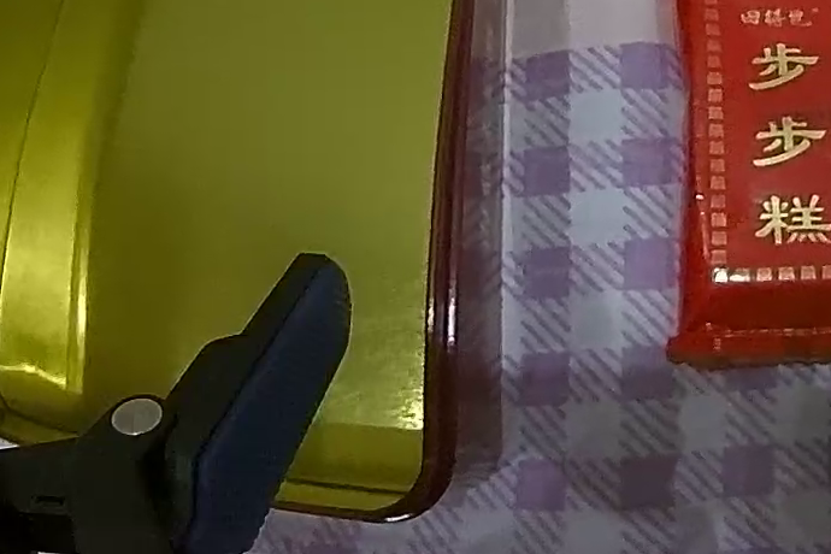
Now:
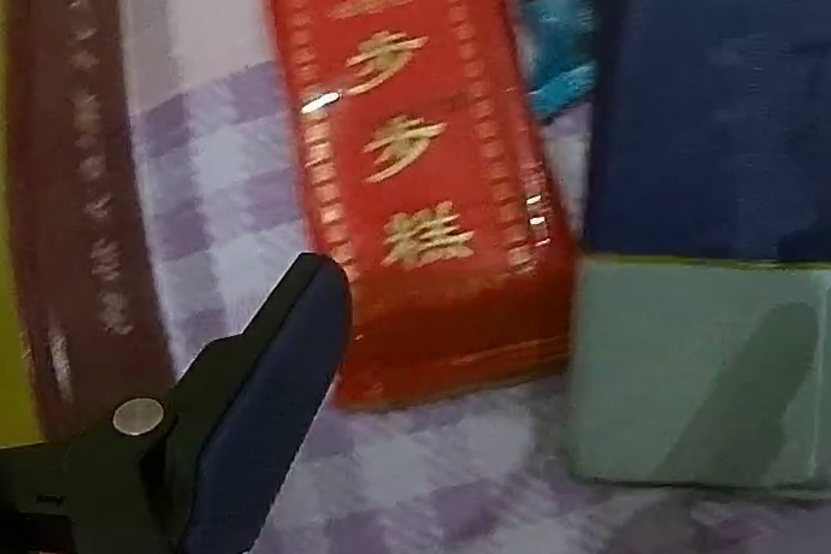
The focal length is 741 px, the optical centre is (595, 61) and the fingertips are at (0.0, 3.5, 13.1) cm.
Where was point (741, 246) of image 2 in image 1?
out of view
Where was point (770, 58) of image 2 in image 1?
out of view
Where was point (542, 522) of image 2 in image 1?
[815, 489]
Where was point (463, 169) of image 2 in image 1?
out of view
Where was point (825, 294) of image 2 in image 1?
out of view
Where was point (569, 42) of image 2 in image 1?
out of view
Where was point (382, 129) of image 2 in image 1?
[773, 123]
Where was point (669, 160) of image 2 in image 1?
out of view
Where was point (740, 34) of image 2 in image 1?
out of view
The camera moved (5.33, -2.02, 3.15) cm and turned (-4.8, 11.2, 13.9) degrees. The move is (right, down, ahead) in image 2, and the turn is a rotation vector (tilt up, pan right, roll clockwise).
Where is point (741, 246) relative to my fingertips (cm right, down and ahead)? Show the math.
Same point in image 1: out of view, so can't triangulate
Depth ≈ 12.7 cm
Right of the camera ≈ 2.6 cm
Down from the camera ≈ 3.3 cm
Offset = (right, down, depth) − fingertips = (2.6, 3.3, 12.7) − (0.0, 3.5, 13.1) = (2.6, -0.2, -0.4) cm
Between the fingers? maybe
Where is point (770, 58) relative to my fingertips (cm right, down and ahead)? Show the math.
Same point in image 1: out of view, so can't triangulate
Depth ≈ 13.0 cm
Right of the camera = (x − centre x) × depth ÷ focal length = (770 − 595) × 13.0 ÷ 741 = 3.1 cm
Down from the camera = (y − centre y) × depth ÷ focal length = (58 − 61) × 13.0 ÷ 741 = -0.1 cm
Offset = (right, down, depth) − fingertips = (3.1, -0.1, 13.0) − (0.0, 3.5, 13.1) = (3.1, -3.6, -0.1) cm
Between the fingers? no
